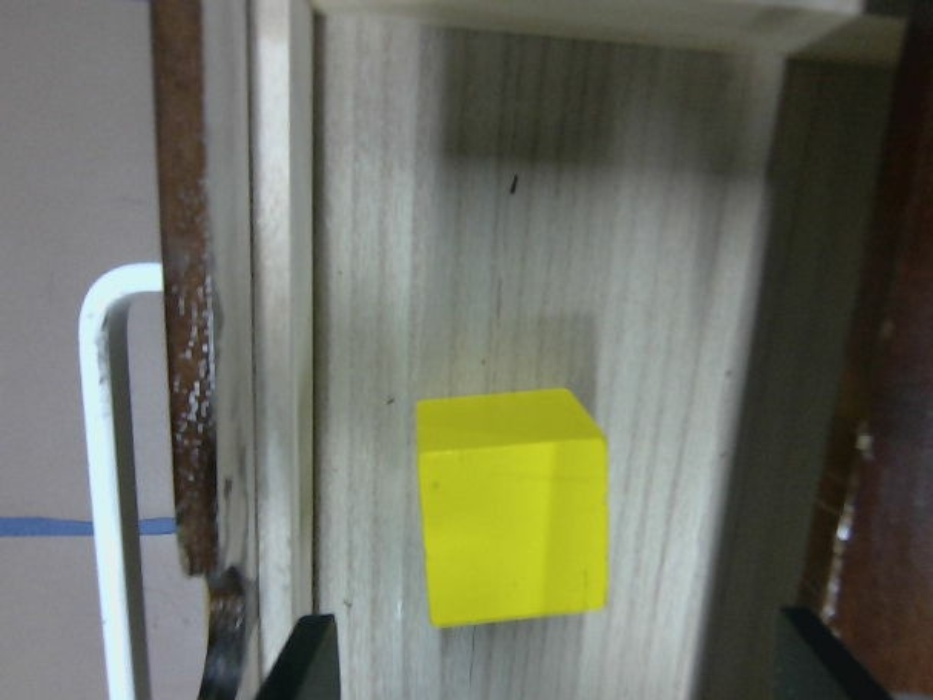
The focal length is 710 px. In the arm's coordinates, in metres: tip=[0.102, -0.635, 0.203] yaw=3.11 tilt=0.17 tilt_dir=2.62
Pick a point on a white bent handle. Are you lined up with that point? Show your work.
White bent handle: at (103, 361)
Spot straight below the gripper: (525, 567)
Offset right in the image ≈ -0.105 m
Offset up in the image ≈ 0.058 m
Image right, in the arm's axes = (cos(yaw), sin(yaw)) = (cos(3.11), sin(3.11)) = (-1.000, 0.032)
Image up, in the arm's axes = (-sin(yaw), cos(yaw)) = (-0.032, -1.000)
Move = offset right × image right + offset up × image up = -0.105 × (-1.000, 0.032) + 0.058 × (-0.032, -1.000) = (0.103, -0.061) m
Target = tip + move = (0.102, -0.635) + (0.103, -0.061) = (0.205, -0.696) m
Length of the move = √(0.103² + (-0.061)²) = 0.120 m
Lined up (within 0.02 m)? 0.120 ≥ 0.02, so no
